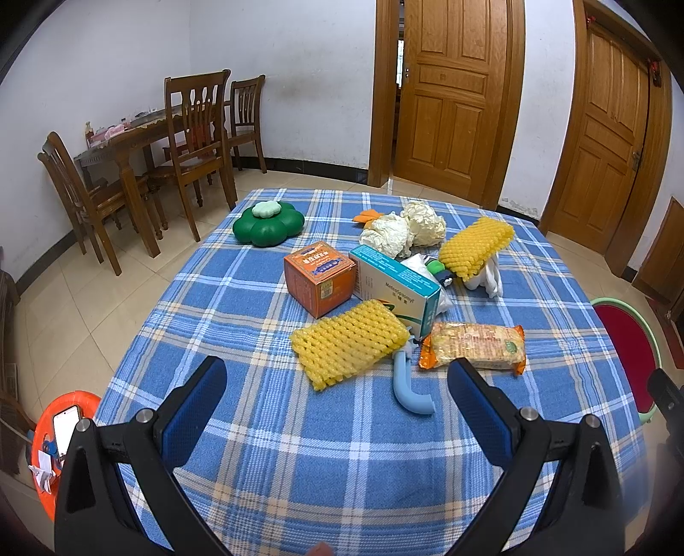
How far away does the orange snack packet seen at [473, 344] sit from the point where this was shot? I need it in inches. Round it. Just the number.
8
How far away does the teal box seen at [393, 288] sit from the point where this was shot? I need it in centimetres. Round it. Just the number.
20
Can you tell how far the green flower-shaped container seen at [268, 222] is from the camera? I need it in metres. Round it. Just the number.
0.32
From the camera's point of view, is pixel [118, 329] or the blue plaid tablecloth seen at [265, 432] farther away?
pixel [118, 329]
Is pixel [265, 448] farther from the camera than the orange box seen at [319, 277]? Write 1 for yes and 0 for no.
0
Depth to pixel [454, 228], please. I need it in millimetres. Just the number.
373
